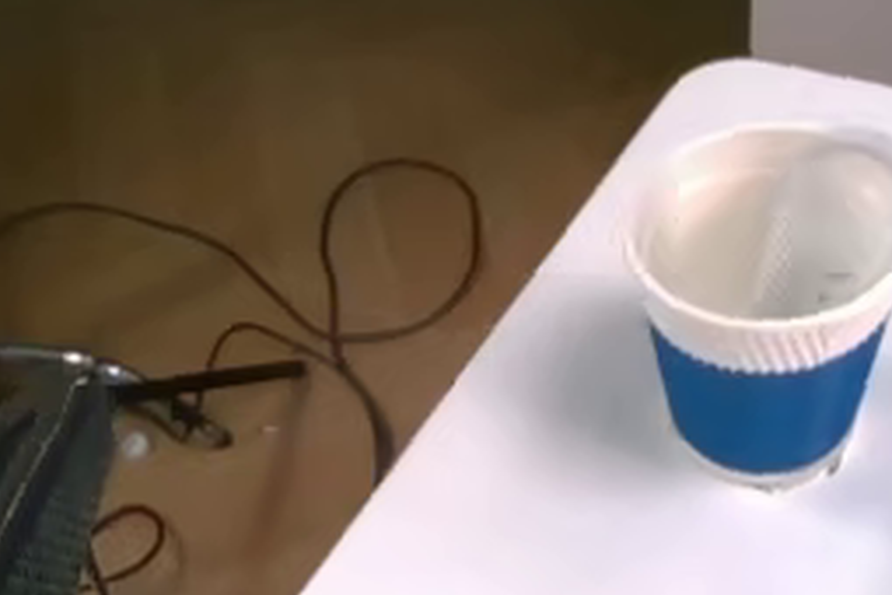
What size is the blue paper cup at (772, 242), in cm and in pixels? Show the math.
Physical span ≈ 10.3 cm
Edge pixels: (697, 456), (813, 126)
Span in pixels = √((813 − 697)² + (456 − 126)²) = 350 px
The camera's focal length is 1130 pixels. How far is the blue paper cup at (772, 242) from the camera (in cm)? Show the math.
Distance from the camera = focal length × physical span / span in pixels = 1130 × 10.3 / 350 = 33.3 cm
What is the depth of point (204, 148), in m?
1.81
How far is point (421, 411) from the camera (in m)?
1.42
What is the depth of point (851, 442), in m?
0.36
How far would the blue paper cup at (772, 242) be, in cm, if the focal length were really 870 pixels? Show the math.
Distance from the camera = focal length × physical span / span in pixels = 870 × 10.3 / 350 = 25.6 cm
